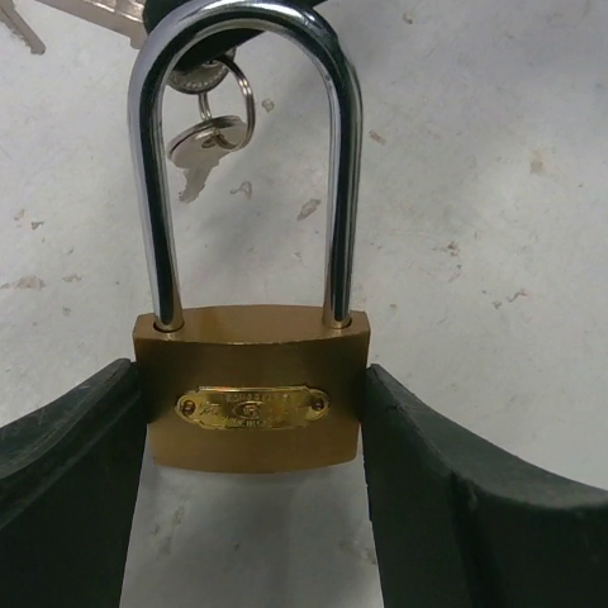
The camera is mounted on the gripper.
In a straight line, how far is the spare key at (207, 133) from the fingertips (cm)?
6.3
